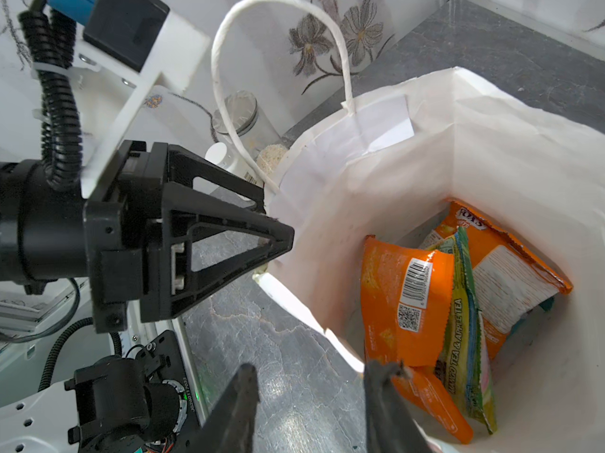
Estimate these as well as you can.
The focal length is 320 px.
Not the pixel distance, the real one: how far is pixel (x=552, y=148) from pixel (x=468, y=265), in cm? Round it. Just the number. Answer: 10
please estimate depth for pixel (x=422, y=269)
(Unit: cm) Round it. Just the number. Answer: 22
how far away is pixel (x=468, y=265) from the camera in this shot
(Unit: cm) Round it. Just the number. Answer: 26
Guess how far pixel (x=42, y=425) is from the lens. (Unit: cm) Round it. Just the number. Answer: 31
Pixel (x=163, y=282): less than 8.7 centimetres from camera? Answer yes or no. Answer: no
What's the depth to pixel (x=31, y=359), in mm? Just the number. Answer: 609
